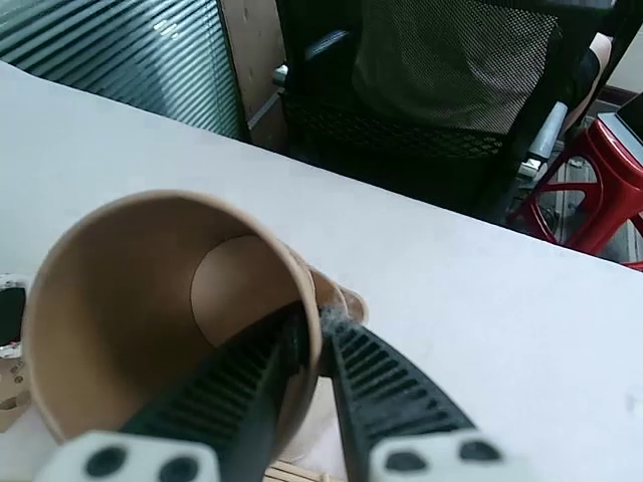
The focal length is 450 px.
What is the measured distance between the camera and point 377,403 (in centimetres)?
9.2

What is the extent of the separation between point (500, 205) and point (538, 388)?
1.624 ft

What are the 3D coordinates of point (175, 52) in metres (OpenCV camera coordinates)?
(-0.395, -0.480, 1.156)

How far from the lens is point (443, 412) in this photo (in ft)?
0.292

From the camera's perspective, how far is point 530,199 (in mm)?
1439

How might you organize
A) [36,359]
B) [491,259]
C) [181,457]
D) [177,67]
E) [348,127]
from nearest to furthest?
[181,457], [36,359], [491,259], [348,127], [177,67]

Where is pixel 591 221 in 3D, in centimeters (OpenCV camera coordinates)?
(71.6, -5.5, 125.2)

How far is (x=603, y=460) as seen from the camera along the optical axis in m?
0.375

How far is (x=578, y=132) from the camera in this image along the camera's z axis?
1.355m

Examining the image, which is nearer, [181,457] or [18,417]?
[181,457]

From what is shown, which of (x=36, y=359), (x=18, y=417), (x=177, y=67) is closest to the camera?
(x=36, y=359)

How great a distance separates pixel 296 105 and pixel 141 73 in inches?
19.27

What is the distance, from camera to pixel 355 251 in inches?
19.05

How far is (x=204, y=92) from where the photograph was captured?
129.5 centimetres

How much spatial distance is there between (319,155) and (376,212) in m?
0.395

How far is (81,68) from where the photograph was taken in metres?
0.927

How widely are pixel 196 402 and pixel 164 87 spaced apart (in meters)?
1.213

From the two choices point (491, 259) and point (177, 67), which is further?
point (177, 67)

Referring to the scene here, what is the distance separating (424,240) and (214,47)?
1025 millimetres

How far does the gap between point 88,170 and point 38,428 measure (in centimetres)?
28.8

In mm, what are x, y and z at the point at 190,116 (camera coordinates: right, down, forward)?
(-395, -350, 1278)

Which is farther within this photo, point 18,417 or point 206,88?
point 206,88

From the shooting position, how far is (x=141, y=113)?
0.591 meters
